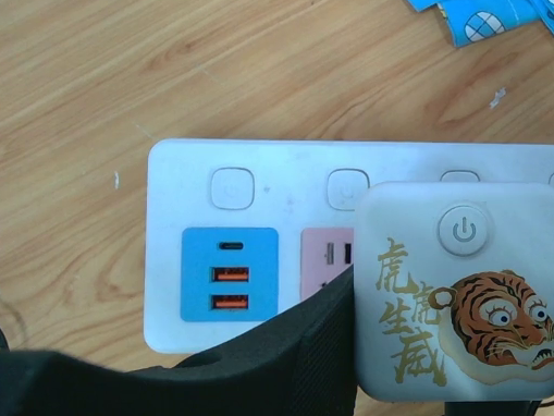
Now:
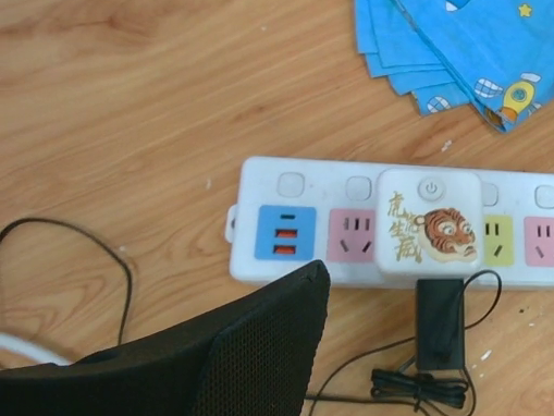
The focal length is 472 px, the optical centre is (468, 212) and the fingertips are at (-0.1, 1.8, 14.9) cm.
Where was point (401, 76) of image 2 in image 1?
out of view
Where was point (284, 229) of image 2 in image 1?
[227, 267]
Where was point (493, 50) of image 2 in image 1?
out of view
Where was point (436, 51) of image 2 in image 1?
out of view
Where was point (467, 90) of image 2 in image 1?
out of view
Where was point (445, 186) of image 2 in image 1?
[492, 222]
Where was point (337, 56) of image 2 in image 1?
out of view
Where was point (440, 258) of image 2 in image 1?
[484, 376]
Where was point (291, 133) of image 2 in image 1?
[239, 87]
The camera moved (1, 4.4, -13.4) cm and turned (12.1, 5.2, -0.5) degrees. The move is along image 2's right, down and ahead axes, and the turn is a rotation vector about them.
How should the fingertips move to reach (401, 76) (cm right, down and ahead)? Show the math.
Match in image 1: out of view, so can't triangulate
Depth by eye ≈ 35.3 cm
Right of the camera = (x - centre x) · depth / focal length = (401 - 468) · 35.3 / 472 = -5.0 cm
Down from the camera = (y - centre y) · depth / focal length = (76 - 212) · 35.3 / 472 = -10.2 cm
From the fingertips = (right, down, depth) - fingertips = (-5.0, -10.2, 35.3) - (-0.1, 1.8, 14.9) = (-4.9, -12.0, 20.4) cm
Would closing now pinch that exact spot? no
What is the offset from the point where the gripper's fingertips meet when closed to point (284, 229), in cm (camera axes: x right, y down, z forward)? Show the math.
Match in image 1: (227, 267)
Lens distortion: small
Corrected for the turn = (227, 267) rotated by (-12.1, -5.2, 0.5) degrees = (155, 376)
Shift in y = 376 - 229 = 147 px
Pixels from centre = 376 - 212 = 164 px
Depth = (focal length · move down - pixels from centre · move ahead) / shift = (472 · 4.4 - 164 · (-13.4)) / 147 = (2076.8 - (-2197.6)) / 147 = 4274.4 / 147 = 29.1 cm
Right of the camera = (x - centre x) · depth / focal length = (284 - 468) · 29.1 / 472 = -11.3 cm
Down from the camera = (y - centre y) · depth / focal length = (229 - 212) · 29.1 / 472 = 1.0 cm
From the fingertips = (right, down, depth) - fingertips = (-11.3, 1.0, 29.1) - (-0.1, 1.8, 14.9) = (-11.2, -0.8, 14.2) cm
Would closing now pinch that exact spot? no
